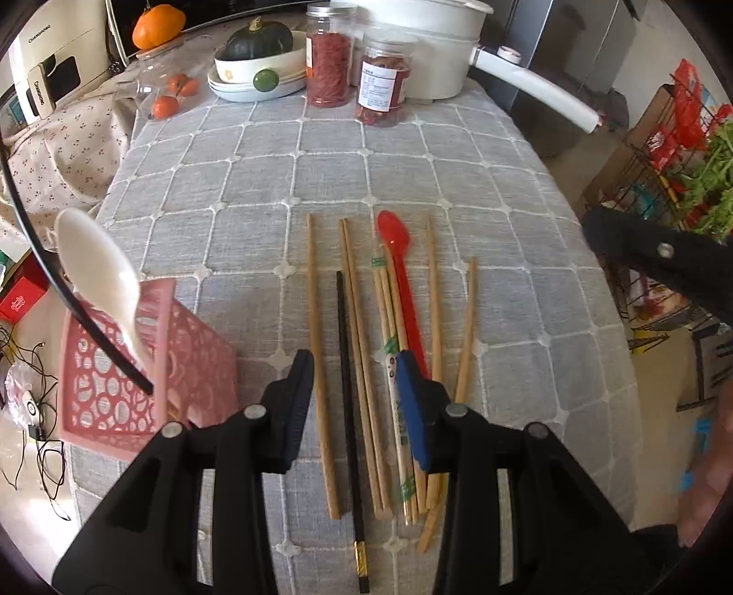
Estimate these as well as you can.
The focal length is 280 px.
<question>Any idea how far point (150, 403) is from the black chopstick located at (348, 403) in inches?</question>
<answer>roughly 6.0 in</answer>
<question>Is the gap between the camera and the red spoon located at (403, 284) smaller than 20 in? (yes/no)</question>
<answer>yes</answer>
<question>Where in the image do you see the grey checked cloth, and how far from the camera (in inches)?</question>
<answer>(458, 160), 11.2 in</answer>
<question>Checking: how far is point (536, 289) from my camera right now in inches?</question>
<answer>It's 8.7 in away.</answer>
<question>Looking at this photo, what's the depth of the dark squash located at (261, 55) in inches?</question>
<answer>The dark squash located at (261, 55) sits about 10.4 in away.</answer>
